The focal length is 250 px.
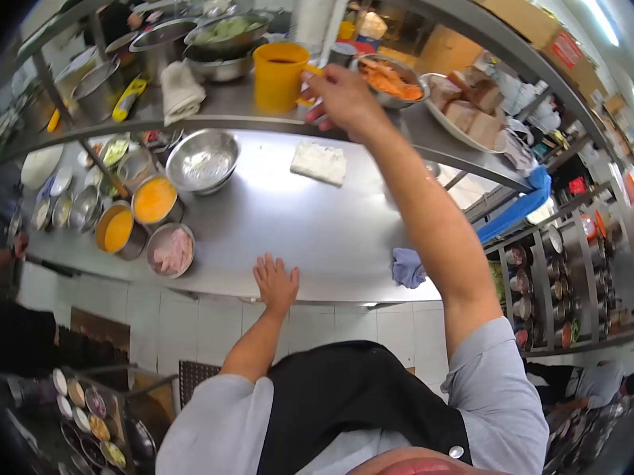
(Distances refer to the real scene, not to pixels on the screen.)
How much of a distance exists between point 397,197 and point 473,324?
7.63 inches

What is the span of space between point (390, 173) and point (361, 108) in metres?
0.092

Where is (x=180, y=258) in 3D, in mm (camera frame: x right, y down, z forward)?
(-423, 65, 669)

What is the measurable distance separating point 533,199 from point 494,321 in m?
0.521

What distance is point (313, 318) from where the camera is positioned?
1.545 meters

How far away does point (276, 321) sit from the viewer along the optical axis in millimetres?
609

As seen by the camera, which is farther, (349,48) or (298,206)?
(298,206)

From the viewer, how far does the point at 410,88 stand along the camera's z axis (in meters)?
0.398

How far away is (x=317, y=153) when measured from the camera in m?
0.929

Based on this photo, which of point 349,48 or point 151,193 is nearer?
point 349,48

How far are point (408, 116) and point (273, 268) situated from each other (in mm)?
550

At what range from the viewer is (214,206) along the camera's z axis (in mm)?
804

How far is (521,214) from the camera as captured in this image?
0.531 meters

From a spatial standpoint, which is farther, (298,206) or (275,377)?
(298,206)

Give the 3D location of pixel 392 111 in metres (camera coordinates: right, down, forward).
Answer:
(0.153, -0.260, 0.438)

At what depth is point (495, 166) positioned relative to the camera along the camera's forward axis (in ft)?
1.551

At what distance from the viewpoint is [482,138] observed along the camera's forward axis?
37.1 centimetres

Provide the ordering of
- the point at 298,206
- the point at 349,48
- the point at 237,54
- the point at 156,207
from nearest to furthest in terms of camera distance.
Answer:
1. the point at 237,54
2. the point at 349,48
3. the point at 156,207
4. the point at 298,206

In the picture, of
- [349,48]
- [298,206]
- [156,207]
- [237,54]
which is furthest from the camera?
[298,206]

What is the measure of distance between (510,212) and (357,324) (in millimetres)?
1358

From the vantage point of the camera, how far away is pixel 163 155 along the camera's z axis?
802 mm

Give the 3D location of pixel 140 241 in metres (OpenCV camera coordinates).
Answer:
(-0.622, 0.012, 0.697)

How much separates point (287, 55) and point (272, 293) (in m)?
0.588
